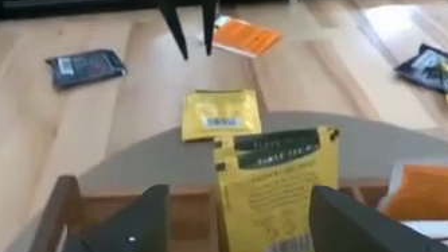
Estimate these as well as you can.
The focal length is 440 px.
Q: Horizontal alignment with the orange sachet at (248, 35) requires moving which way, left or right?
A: right
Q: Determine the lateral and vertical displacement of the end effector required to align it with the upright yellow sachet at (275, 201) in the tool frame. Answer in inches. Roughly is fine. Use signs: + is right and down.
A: 1, 2
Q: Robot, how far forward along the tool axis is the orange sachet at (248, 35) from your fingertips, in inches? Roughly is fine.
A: 16
